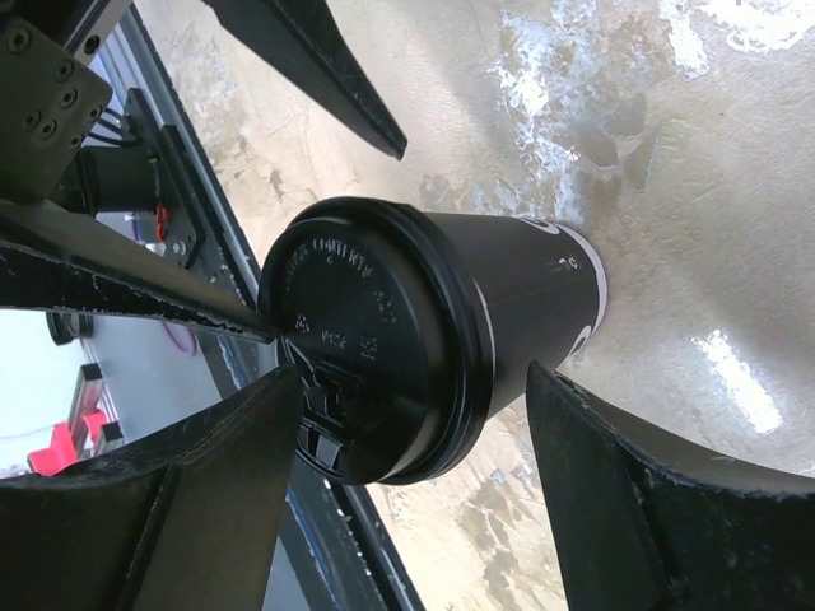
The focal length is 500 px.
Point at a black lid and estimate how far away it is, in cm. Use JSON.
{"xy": [363, 312], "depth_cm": 13.1}
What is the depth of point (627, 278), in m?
0.206
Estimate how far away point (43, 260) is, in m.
0.102
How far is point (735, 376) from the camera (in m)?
0.184
